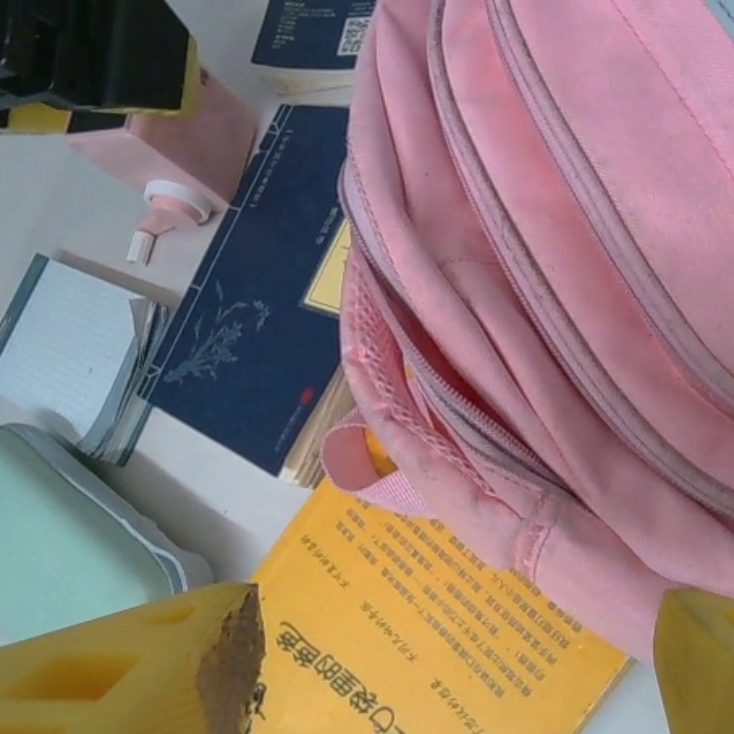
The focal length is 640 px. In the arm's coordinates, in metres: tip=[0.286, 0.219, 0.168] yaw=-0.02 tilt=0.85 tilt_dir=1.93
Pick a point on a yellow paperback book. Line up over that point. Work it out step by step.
Yellow paperback book: at (421, 647)
Spot straight below the gripper: (585, 603)
Error right in the image ≈ -0.073 m
Error up in the image ≈ -0.017 m
Image right, in the arm's axes = (cos(yaw), sin(yaw)) = (cos(-0.02), sin(-0.02)) = (1.000, -0.020)
Image up, in the arm's axes = (-sin(yaw), cos(yaw)) = (0.020, 1.000)
Move = error right * image right + error up * image up = -0.073 * (1.000, -0.020) + (-0.017) * (0.020, 1.000) = (-0.073, -0.016) m
New position = tip + move = (0.286, 0.219) + (-0.073, -0.016) = (0.213, 0.203) m
Length of the move = sqrt((-0.073)^2 + (-0.016)^2) = 0.075 m
Already lined up (within 0.02 m)? 0.075 >= 0.02, so no
